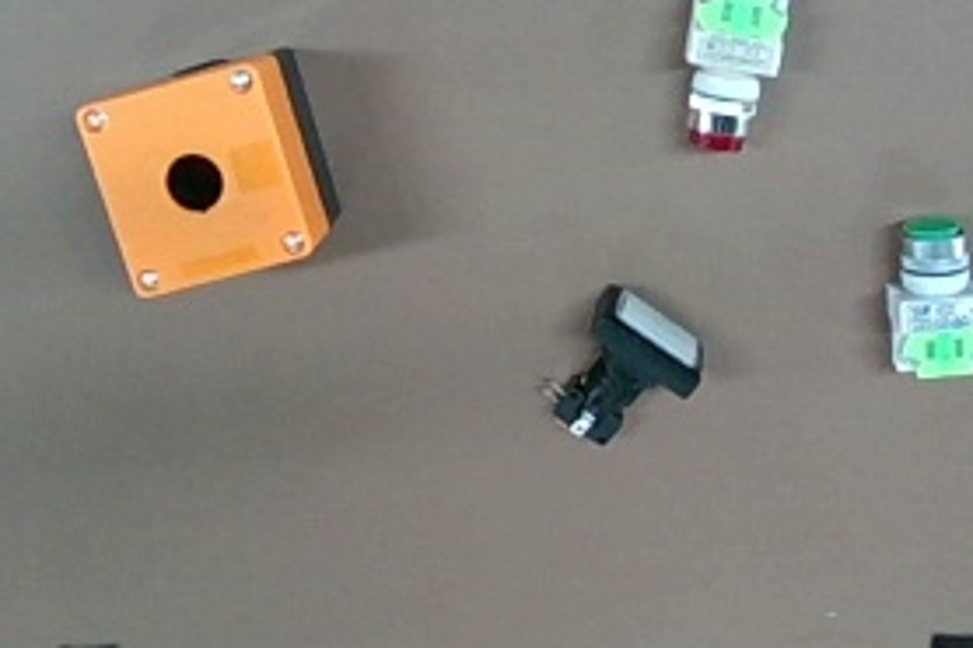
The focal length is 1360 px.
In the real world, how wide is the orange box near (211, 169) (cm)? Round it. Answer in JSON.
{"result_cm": 8}
